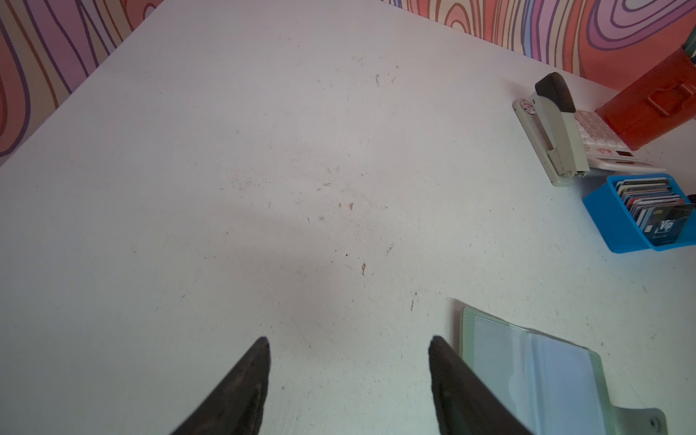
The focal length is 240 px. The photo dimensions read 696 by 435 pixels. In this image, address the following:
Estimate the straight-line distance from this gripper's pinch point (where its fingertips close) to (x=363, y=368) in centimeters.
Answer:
13.0

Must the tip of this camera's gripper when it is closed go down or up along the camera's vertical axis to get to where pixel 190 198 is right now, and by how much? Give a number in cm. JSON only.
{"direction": "up", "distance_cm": 6.5}

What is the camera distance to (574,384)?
22.9 centimetres

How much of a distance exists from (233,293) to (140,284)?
71 mm

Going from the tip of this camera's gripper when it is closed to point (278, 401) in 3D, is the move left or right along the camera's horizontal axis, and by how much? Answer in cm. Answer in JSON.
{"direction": "left", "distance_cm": 5.4}

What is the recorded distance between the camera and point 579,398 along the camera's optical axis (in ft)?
0.744

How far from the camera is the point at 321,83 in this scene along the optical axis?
328mm

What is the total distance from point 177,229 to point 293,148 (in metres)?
0.136

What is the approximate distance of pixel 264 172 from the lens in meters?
0.258

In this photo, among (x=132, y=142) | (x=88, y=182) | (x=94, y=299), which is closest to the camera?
(x=94, y=299)

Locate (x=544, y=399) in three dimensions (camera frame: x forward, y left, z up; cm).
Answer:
(22.0, -17.6, -15.7)

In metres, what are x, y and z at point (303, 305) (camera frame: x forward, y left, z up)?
(0.213, 0.041, -0.075)

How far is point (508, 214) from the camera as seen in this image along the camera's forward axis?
0.995ft

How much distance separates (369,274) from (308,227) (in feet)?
0.245

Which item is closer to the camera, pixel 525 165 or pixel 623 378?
pixel 623 378

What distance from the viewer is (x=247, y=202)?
0.790 ft

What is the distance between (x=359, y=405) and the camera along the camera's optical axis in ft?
0.631

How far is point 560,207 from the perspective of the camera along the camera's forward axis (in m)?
0.327

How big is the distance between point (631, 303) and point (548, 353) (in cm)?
15.3

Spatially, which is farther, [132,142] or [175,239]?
[132,142]

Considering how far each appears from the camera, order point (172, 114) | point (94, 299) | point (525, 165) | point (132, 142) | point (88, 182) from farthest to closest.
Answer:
point (525, 165) → point (172, 114) → point (132, 142) → point (88, 182) → point (94, 299)

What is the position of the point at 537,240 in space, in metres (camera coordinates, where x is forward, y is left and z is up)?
(0.295, -0.227, -0.030)

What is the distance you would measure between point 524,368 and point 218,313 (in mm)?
278

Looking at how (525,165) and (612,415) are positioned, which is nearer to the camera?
(612,415)

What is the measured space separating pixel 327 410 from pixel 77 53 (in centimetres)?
45.4

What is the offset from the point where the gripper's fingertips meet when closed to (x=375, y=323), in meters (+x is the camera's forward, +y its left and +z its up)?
(0.125, -0.023, -0.041)

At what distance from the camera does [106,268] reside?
0.194 m
